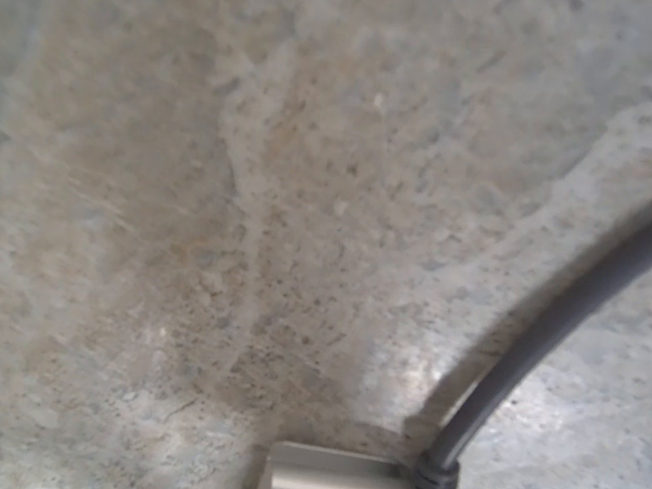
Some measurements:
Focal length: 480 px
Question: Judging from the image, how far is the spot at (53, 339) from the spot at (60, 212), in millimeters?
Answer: Approx. 22 millimeters.

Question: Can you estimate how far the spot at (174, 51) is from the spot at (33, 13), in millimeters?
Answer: Approx. 18 millimeters.

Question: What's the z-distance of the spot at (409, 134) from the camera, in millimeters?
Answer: Approx. 69 millimeters.

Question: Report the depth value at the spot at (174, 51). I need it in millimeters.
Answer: Approx. 64 millimeters.

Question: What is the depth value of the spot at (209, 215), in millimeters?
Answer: Approx. 72 millimeters.

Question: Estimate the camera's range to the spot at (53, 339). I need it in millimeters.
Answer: Approx. 77 millimeters.

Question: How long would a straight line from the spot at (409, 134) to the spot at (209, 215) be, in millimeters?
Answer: Approx. 31 millimeters.

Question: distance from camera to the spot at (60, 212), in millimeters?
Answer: Approx. 70 millimeters.

